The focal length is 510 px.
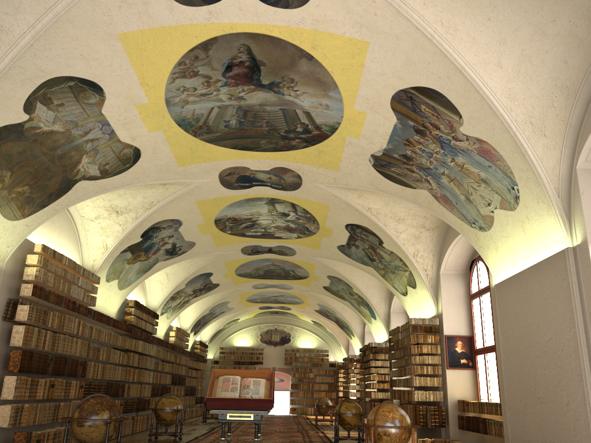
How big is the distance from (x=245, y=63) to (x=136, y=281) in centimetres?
1203

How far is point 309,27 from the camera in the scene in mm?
8608

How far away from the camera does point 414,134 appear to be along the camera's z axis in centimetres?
1052

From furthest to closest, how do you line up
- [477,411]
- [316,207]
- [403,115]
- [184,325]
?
1. [184,325]
2. [316,207]
3. [477,411]
4. [403,115]

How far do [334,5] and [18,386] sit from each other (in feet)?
33.2

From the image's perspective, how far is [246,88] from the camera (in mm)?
10518

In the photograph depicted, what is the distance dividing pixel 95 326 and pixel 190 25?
1181 cm

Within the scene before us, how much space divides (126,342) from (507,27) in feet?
52.6

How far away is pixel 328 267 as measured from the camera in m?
23.1

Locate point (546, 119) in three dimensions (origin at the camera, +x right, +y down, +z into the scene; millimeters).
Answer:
(4152, -1856, 8473)

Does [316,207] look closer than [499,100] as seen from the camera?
No

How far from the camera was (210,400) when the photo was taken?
9635 mm

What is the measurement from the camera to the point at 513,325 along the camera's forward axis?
1056 cm

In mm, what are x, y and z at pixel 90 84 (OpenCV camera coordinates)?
(-3795, -2725, 9465)

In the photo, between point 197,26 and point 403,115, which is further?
point 403,115

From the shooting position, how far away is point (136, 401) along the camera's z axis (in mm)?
20087

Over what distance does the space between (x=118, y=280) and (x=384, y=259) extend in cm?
935

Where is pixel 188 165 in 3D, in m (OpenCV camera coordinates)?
(-2.85, -1.76, 13.63)

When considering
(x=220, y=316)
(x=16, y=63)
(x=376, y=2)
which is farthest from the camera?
(x=220, y=316)

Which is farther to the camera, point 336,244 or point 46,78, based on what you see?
point 336,244

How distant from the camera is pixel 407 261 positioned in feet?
53.9

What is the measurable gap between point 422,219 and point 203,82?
8.02m

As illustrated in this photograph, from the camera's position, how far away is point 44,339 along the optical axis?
1233 centimetres
